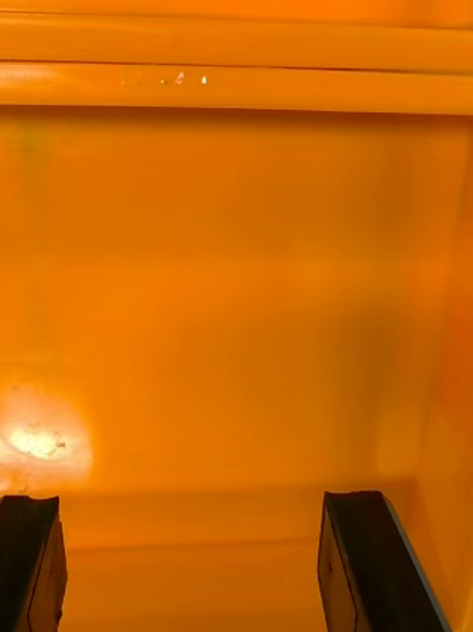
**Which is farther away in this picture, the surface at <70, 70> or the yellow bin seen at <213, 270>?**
the yellow bin seen at <213, 270>

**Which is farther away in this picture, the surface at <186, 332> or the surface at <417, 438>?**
the surface at <417, 438>

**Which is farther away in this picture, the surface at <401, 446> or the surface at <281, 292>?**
the surface at <401, 446>

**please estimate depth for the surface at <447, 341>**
33.5 cm

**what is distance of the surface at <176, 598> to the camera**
34.8 cm

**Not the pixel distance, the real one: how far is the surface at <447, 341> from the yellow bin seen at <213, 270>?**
13.8 cm

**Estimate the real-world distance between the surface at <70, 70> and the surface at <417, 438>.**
28.9 cm

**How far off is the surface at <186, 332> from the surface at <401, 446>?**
15.3 cm

